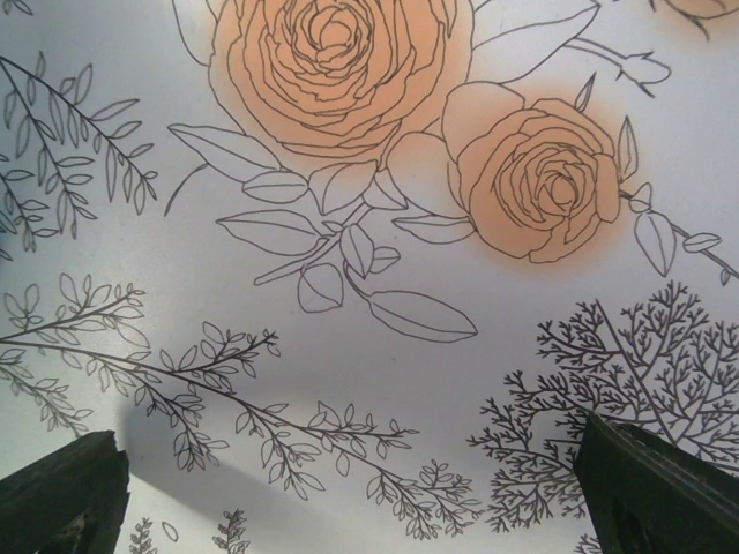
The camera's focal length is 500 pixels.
Input: From where this photo was taken, how far away is point (189,252) in cm? Just the number.
Output: 9
Input: Point (238,353) from point (514,522), distance in cm? Just the number.
Output: 7
Input: For this image, determine the depth of point (110,387). Give it in cm. Just the number.
Output: 9
Input: Camera-to-point (607,525) range in cm? Just the number.
Output: 9
Input: Does the camera see point (514,522) at a greater distance than point (20,80)?
Output: Yep.
Input: What's the z-distance of point (605,203) from the camera in cm? Just the number.
Output: 9
Input: Say the depth of point (238,353). Give it in cm. Just the number.
Output: 9
